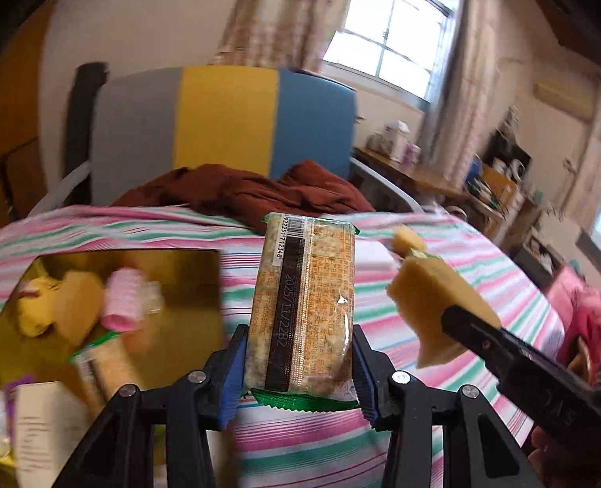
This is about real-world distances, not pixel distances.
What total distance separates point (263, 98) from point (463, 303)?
3.086 ft

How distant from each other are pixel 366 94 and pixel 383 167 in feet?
1.654

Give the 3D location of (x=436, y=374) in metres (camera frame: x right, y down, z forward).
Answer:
(0.155, 0.143, 0.213)

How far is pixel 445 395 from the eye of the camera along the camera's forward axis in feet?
0.205

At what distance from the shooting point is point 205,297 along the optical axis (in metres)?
0.249

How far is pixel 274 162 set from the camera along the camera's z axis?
3.014ft

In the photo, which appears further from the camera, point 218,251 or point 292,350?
point 218,251

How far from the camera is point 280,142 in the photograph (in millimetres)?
893

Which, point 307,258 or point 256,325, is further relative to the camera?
point 307,258

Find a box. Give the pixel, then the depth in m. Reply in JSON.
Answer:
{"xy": [188, 274], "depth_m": 0.244}

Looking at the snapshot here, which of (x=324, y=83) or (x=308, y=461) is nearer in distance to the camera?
(x=308, y=461)

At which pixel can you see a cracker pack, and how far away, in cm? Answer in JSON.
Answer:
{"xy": [303, 302], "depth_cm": 10.9}

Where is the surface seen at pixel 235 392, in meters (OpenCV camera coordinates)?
(-0.025, 0.056, 0.078)

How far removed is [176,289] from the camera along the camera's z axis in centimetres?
24.6

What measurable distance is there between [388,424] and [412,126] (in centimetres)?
174.1

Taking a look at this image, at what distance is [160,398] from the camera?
0.199 ft

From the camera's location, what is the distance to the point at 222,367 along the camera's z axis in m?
0.080

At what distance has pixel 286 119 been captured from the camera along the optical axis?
2.845 feet

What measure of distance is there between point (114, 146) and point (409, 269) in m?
1.005
